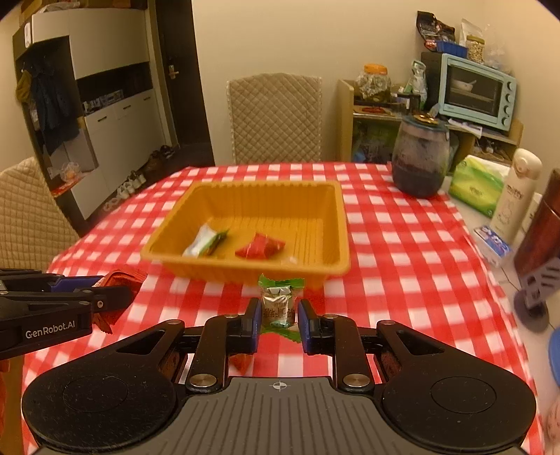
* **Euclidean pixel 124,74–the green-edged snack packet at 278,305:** 3.15 m
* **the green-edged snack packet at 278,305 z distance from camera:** 0.14 m
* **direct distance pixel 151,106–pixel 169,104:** 0.30 m
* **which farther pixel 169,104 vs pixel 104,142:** pixel 169,104
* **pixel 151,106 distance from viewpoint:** 2.48 m
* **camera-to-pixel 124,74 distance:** 2.04 m
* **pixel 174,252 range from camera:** 0.38 m
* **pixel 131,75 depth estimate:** 2.13 m
